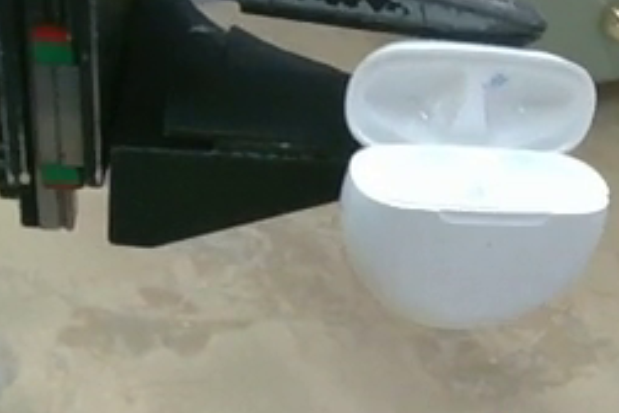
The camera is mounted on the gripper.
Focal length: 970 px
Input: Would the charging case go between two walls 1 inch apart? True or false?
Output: false
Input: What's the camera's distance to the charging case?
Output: around 6.5 inches
